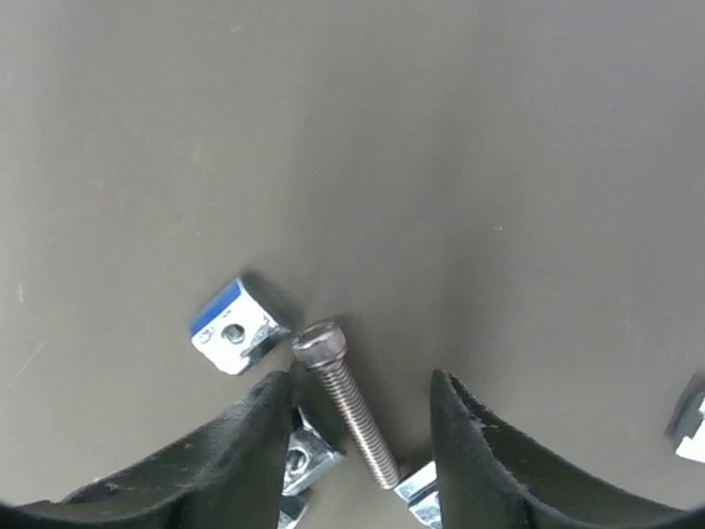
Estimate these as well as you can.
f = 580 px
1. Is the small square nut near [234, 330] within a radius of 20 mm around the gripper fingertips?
no
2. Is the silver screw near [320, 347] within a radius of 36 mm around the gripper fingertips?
yes
